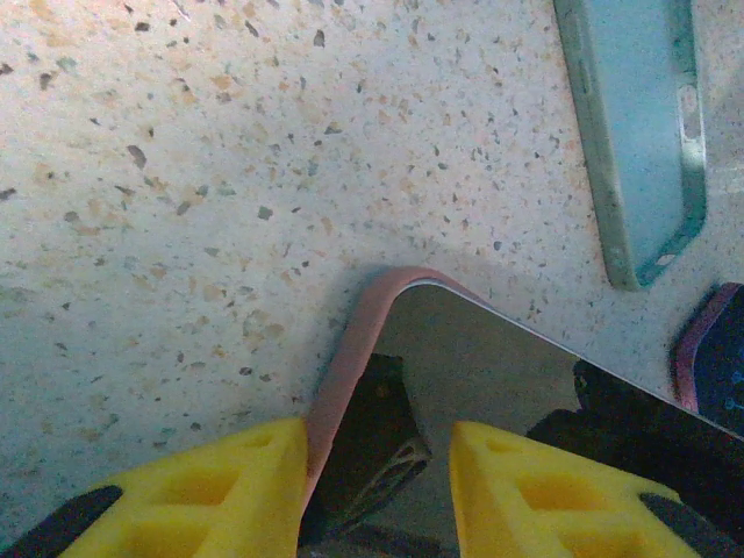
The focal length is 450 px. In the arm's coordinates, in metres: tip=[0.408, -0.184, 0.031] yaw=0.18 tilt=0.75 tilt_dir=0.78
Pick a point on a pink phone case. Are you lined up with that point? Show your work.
Pink phone case: at (348, 360)
Spot straight below the gripper: (366, 437)
Error right in the image ~ 0.000 m
Error up in the image ~ 0.015 m
Image right, in the arm's axes = (cos(yaw), sin(yaw)) = (cos(0.18), sin(0.18)) = (0.984, 0.179)
Image up, in the arm's axes = (-sin(yaw), cos(yaw)) = (-0.179, 0.984)
Move = error right * image right + error up * image up = 0.000 * (0.984, 0.179) + 0.015 * (-0.179, 0.984) = (-0.003, 0.015) m
Target = tip + move = (0.408, -0.184) + (-0.003, 0.015) = (0.405, -0.169) m
Distance to move = sqrt((-0.003)**2 + 0.015**2) = 0.015 m
Lined up (within 0.02 m)? 0.015 < 0.02, so yes
